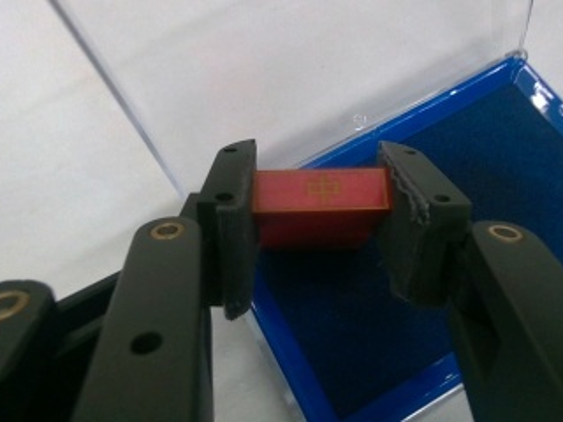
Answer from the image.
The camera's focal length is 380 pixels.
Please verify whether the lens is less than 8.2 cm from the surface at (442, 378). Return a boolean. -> false
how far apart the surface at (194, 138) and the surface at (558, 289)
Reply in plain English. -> roughly 13.5 cm
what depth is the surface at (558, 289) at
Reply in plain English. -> That's 6.2 cm.
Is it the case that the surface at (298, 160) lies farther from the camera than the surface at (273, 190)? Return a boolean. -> true
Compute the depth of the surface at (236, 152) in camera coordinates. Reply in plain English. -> The depth is 10.7 cm.
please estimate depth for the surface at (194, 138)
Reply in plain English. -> About 15.9 cm.
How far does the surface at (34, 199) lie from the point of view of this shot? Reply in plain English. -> It's roughly 15.5 cm from the lens.
